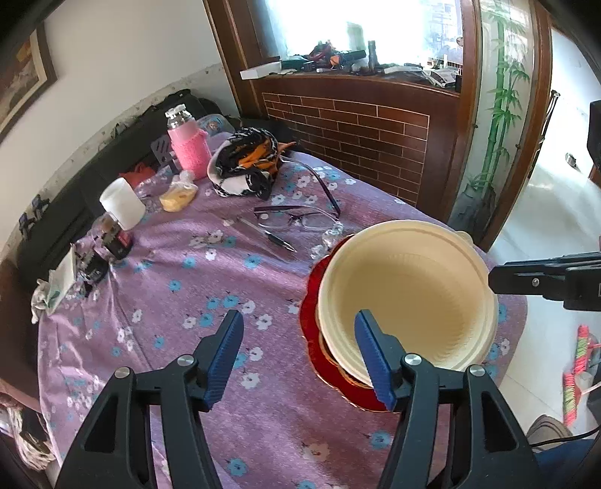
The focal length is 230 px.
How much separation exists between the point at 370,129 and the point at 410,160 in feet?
0.678

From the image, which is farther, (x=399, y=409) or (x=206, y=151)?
(x=206, y=151)

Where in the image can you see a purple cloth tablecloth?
[180,286]

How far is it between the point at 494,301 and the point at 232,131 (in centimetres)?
135.4

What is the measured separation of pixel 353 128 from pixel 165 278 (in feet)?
2.953

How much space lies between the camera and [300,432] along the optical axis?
0.181 meters

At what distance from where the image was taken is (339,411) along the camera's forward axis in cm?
19.0

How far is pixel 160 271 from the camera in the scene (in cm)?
34.4

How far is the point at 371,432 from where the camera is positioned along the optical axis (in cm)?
16.8

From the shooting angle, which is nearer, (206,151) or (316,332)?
(316,332)

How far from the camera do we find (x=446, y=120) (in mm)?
582

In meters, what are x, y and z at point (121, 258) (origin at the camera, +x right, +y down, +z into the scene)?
(-0.384, 0.012, 0.389)

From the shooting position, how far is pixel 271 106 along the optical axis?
115.6cm

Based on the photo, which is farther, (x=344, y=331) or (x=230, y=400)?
(x=230, y=400)

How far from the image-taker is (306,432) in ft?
0.588

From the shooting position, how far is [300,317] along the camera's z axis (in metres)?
0.215

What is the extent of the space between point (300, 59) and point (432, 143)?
2.539 feet

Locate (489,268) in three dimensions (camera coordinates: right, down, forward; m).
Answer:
(0.258, 0.021, 0.235)
